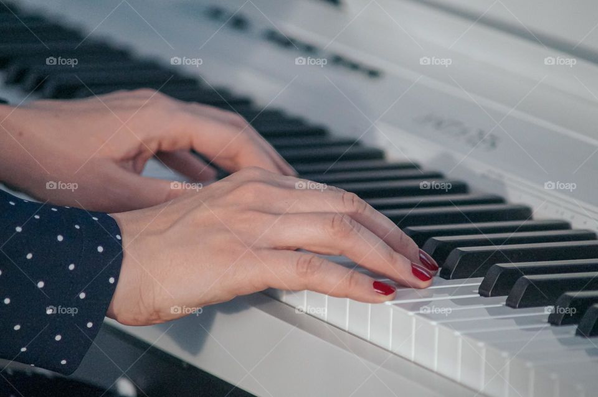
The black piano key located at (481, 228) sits 24.4 inches from the camera.
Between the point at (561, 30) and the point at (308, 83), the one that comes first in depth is the point at (561, 30).
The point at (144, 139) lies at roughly 28.7 inches from the camera.
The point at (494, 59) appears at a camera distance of 28.8 inches.
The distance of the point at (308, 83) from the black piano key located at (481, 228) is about 9.3 inches.
